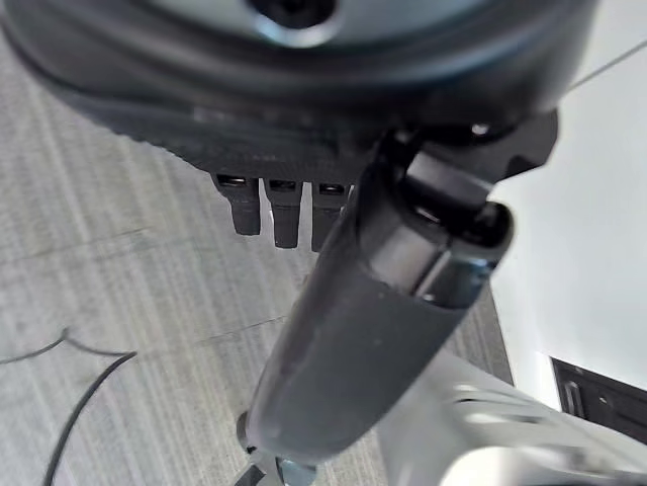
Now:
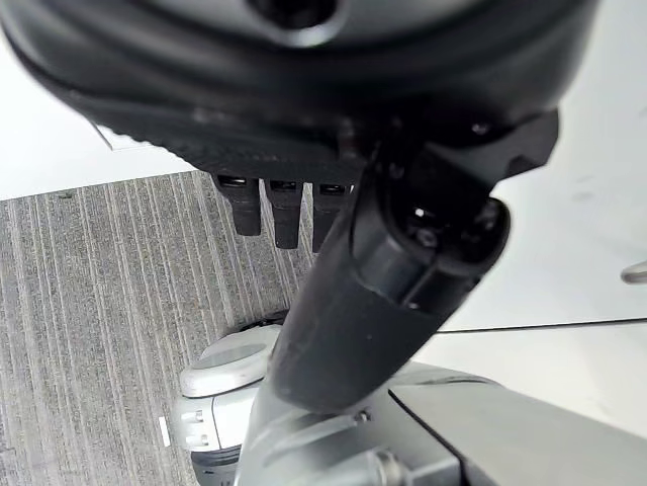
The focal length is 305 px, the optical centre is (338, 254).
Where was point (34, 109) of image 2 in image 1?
out of view
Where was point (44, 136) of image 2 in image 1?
out of view
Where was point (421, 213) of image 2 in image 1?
on the gripper
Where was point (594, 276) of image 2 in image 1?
out of view
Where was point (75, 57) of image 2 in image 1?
on the gripper
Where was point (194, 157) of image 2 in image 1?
on the gripper
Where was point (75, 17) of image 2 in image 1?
on the gripper
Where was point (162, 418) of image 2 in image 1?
hidden
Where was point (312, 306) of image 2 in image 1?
on the gripper
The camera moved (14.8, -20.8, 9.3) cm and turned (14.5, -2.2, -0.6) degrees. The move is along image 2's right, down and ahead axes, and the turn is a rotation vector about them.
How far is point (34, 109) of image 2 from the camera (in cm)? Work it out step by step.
Same point in image 1: out of view, so can't triangulate
Depth by eye: about 40.7 cm
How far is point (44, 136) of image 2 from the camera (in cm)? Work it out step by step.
Same point in image 1: out of view, so can't triangulate
Depth by eye: about 45.2 cm
